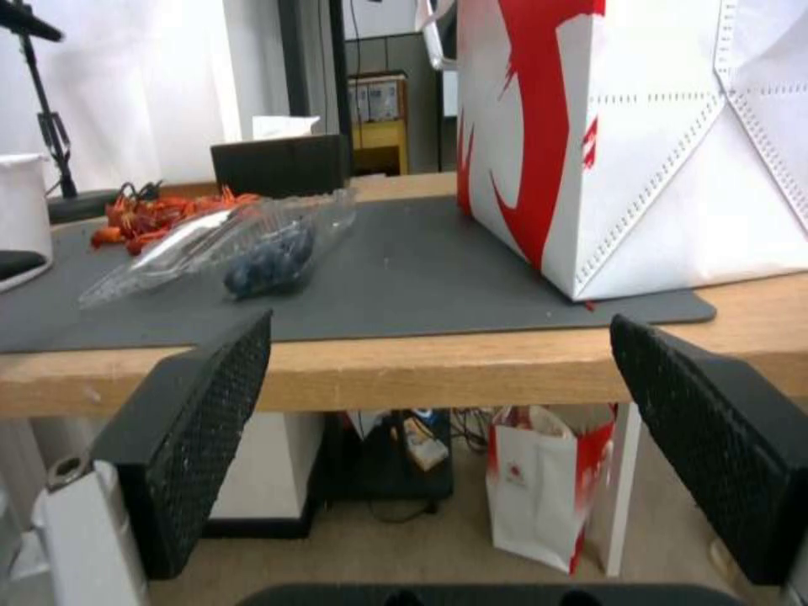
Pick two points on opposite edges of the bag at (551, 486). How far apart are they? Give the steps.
Actual size ≈ 26.2 cm
Opposite edges: (485, 481), (594, 490)
Size in the image = √((594 − 485)² + (490 − 481)²) = 109 px
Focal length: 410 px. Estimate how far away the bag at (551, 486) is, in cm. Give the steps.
Distance = focal length × actual size / size in the image = 410 × 26.2 / 109 = 98.6 cm
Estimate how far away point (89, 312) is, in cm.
33.5
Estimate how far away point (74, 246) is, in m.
0.533
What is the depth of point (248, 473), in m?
1.131
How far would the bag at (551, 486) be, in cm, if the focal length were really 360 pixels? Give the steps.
Distance = focal length × actual size / size in the image = 360 × 26.2 / 109 = 86.5 cm
